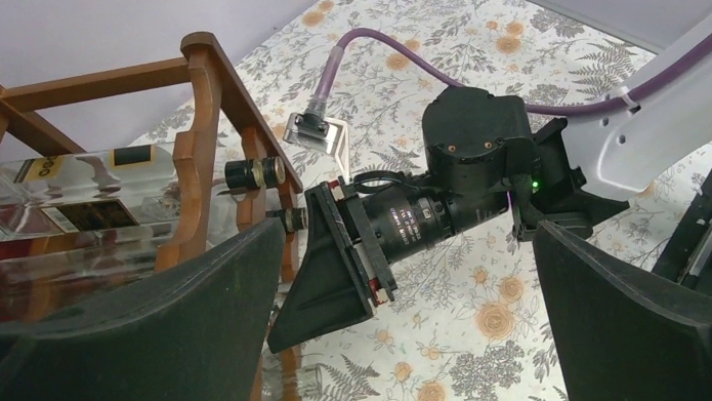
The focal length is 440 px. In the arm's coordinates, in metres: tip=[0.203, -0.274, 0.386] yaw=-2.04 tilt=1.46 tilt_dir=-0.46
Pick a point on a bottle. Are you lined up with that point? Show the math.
Bottle: pixel (106, 190)
Going straight down, the gripper lands at: (443, 389)
Gap right in the picture ≈ -0.313 m
Gap up in the picture ≈ 0.153 m
Picture right, in the arm's axes = (cos(yaw), sin(yaw)) = (cos(-2.04), sin(-2.04)) = (-0.452, -0.892)
Picture up, in the arm's axes = (-sin(yaw), cos(yaw)) = (0.892, -0.452)
Move = gap right × picture right + gap up × picture up = -0.313 × (-0.452, -0.892) + 0.153 × (0.892, -0.452) = (0.278, 0.210) m
Target = tip + move = (0.203, -0.274) + (0.278, 0.210) = (0.481, -0.064) m
Length of the move = √(0.278² + 0.210²) = 0.348 m
Lined up (within 0.02 m)? 0.348 ≥ 0.02, so no
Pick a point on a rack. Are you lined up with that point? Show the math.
Rack: pixel (205, 71)
Going straight down, the gripper lands at: (443, 389)
Gap right in the picture ≈ -0.191 m
Gap up in the picture ≈ 0.218 m
Picture right, in the arm's axes = (cos(yaw), sin(yaw)) = (cos(-2.04), sin(-2.04)) = (-0.452, -0.892)
Picture up, in the arm's axes = (-sin(yaw), cos(yaw)) = (0.892, -0.452)
Move = gap right × picture right + gap up × picture up = -0.191 × (-0.452, -0.892) + 0.218 × (0.892, -0.452) = (0.281, 0.072) m
Target = tip + move = (0.203, -0.274) + (0.281, 0.072) = (0.484, -0.202) m
Length of the move = √(0.281² + 0.072²) = 0.290 m
Lined up (within 0.02 m)? 0.290 ≥ 0.02, so no
